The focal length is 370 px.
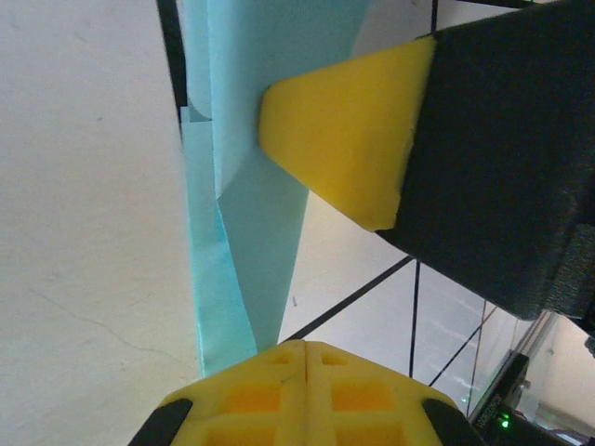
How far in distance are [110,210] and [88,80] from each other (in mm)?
23

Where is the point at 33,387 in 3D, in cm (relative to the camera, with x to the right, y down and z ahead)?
(-4.8, 3.0, 6.7)

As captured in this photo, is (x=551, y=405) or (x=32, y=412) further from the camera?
(x=551, y=405)

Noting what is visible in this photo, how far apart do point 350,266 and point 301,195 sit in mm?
39

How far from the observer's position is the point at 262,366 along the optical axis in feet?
0.25

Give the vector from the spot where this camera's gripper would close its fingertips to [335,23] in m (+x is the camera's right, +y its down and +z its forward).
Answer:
(0.009, -0.087, 0.003)

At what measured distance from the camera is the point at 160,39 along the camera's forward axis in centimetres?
6.8

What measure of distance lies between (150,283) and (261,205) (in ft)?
0.11

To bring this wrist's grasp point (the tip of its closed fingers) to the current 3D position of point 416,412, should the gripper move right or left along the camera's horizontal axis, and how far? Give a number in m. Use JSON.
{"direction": "right", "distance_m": 0.018}

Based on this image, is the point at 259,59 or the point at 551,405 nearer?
the point at 259,59

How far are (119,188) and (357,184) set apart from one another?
45 millimetres

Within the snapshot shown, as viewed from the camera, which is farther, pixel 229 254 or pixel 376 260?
pixel 376 260

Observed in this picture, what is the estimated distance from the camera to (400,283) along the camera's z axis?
15.9cm

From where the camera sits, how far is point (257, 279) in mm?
100

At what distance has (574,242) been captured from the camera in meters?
0.07

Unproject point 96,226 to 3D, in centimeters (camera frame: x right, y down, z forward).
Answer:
(-3.7, 0.0, 6.8)

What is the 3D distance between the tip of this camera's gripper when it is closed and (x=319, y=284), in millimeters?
30

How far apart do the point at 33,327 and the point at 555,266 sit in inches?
3.65

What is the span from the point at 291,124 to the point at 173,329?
2.12 inches

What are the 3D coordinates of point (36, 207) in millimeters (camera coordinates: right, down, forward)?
(-43, -3, 61)

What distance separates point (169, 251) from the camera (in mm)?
80

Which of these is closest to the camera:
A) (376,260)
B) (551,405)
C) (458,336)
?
(376,260)

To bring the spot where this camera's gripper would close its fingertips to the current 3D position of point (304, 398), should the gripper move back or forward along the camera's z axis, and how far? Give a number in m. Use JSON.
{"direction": "back", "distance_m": 0.029}

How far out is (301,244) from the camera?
0.357ft

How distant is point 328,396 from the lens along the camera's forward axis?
6.6 centimetres

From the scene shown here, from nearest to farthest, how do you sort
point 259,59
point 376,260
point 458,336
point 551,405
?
point 259,59 → point 376,260 → point 458,336 → point 551,405

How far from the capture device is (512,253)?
6.2 cm
